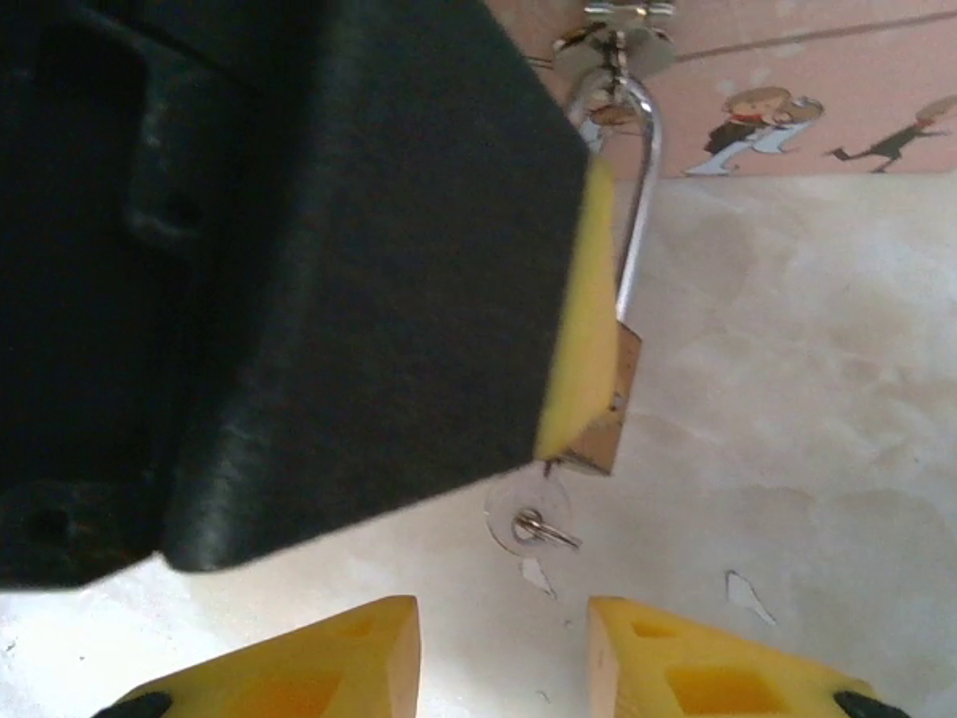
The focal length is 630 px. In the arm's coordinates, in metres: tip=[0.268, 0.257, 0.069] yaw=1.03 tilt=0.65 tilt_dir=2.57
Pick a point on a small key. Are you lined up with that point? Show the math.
Small key: at (537, 525)
Going straight down, the gripper lands at: (495, 584)
Gap right in the picture ≈ 0.010 m
Gap up in the picture ≈ 0.014 m
Picture right, in the arm's axes = (cos(yaw), sin(yaw)) = (cos(1.03), sin(1.03)) = (0.515, 0.857)
Picture up, in the arm's axes = (-sin(yaw), cos(yaw)) = (-0.857, 0.515)
Move = gap right × picture right + gap up × picture up = 0.010 × (0.515, 0.857) + 0.014 × (-0.857, 0.515) = (-0.007, 0.016) m
Goal = tip + move = (0.268, 0.257) + (-0.007, 0.016) = (0.261, 0.273) m
Length of the move = √((-0.007)² + 0.016²) = 0.017 m
Lined up (within 0.02 m)? 0.017 < 0.02, so yes
